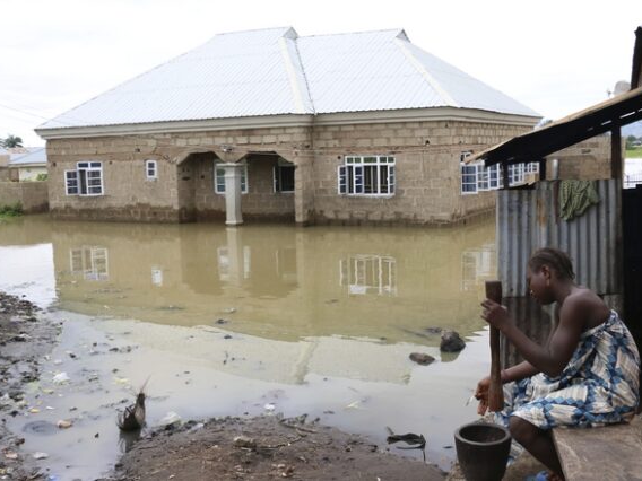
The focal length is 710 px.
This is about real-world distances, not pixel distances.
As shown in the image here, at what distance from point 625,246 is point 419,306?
458cm

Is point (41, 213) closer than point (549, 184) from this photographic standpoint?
No

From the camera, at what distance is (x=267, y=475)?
5278mm

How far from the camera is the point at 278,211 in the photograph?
24300 mm

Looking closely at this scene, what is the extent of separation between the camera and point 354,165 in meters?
21.9

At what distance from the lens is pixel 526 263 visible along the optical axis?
255 inches

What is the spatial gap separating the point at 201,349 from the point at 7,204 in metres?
24.6

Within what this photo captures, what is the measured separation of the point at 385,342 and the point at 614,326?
5.44m

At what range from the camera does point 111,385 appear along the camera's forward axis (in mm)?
7744

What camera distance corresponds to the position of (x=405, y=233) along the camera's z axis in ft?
66.2

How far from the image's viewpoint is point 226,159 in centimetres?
2280

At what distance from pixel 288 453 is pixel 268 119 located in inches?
672

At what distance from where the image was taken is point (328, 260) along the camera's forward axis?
52.5 feet

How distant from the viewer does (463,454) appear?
4.14 meters

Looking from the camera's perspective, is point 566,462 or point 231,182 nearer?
point 566,462

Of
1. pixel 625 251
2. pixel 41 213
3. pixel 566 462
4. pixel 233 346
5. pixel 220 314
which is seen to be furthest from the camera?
pixel 41 213

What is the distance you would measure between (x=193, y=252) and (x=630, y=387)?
14.8 m

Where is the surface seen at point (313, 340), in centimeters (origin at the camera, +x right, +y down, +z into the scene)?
(-10, 133, 948)

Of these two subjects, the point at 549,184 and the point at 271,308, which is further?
the point at 271,308

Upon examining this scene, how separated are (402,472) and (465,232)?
15.5 metres

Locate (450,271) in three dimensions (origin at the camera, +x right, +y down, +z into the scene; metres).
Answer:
(2.58, 0.62, 14.25)

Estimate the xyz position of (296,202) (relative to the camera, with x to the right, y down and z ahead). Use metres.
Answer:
(-0.75, -1.17, 22.06)

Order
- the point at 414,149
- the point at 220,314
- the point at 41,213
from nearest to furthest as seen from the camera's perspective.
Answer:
the point at 220,314, the point at 414,149, the point at 41,213
